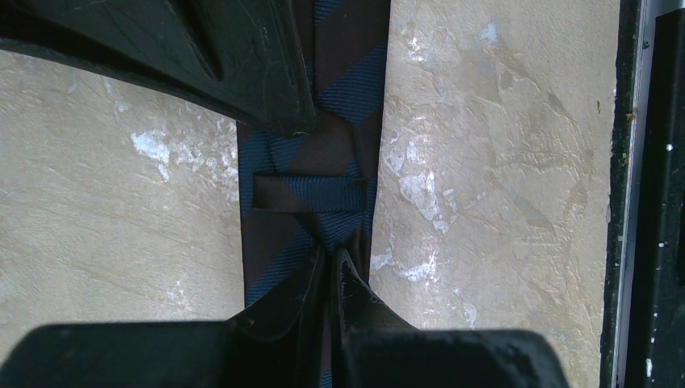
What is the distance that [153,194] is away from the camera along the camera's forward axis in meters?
0.14

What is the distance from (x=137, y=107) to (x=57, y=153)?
1.43 inches

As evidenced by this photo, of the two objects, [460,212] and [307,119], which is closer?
[307,119]

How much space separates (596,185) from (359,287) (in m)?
0.14

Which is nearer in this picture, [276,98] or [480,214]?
[276,98]

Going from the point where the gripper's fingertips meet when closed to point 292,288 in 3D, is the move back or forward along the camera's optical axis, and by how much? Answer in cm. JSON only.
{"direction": "back", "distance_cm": 5.3}

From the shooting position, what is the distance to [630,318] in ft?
0.59

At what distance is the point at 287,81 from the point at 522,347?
8.9cm

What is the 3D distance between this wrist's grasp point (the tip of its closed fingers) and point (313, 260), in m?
0.03

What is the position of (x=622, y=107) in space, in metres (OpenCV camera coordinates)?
(0.129, -0.041, 0.162)

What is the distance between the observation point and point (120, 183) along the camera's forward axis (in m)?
0.14

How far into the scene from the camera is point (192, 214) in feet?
0.48

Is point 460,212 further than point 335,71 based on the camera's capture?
Yes

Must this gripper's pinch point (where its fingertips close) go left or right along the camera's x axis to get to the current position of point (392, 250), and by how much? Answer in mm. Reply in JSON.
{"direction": "right", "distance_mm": 28}

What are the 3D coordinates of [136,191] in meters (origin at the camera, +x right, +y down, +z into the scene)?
(-0.086, -0.001, 0.142)

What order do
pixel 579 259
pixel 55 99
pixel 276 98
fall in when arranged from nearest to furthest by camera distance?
pixel 276 98
pixel 55 99
pixel 579 259

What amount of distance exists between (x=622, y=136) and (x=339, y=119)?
13.7cm

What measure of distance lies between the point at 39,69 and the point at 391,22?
0.455ft

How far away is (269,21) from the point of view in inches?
3.29

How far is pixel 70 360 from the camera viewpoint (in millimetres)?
31

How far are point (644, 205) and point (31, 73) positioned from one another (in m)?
0.28

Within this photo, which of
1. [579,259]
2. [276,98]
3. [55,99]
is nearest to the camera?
[276,98]

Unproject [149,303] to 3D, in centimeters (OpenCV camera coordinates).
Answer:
(-8.6, 4.7, 15.0)

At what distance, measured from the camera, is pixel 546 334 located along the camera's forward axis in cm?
17.5

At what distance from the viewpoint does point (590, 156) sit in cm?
16.4

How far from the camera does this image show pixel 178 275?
0.15 meters

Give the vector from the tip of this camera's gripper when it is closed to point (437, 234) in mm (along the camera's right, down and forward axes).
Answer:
(49, -6, 12)
